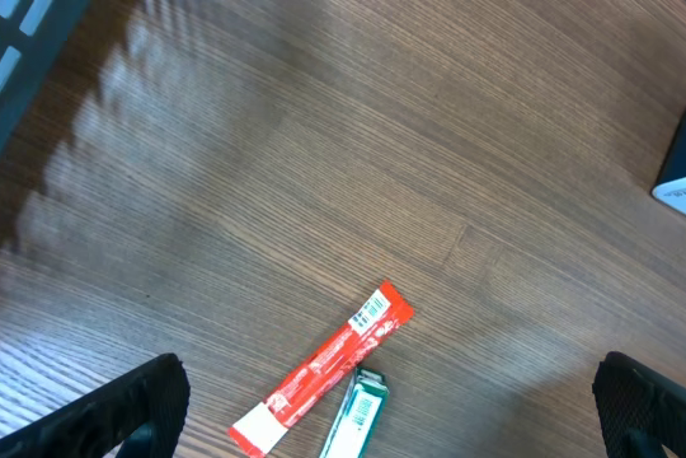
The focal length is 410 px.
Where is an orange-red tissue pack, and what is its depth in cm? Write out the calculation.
Pixel: (385, 312)
Edge pixels: (309, 358), (334, 385)
Size in the image = √((334 - 309)² + (385 - 358)²) = 37 px
Physical size ≈ 2.7 cm
Distance from the camera = focal length × physical size / size in the image = 410 × 2.7 / 37 = 29.9 cm
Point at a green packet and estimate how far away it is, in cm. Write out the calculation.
Pixel: (365, 396)
Edge pixels: (339, 411), (374, 425)
Size in the image = √((374 - 339)² + (425 - 411)²) = 38 px
Physical size ≈ 2.6 cm
Distance from the camera = focal length × physical size / size in the image = 410 × 2.6 / 38 = 28.1 cm
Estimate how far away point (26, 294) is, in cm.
26.8
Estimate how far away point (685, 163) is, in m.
0.340
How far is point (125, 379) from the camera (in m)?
0.078
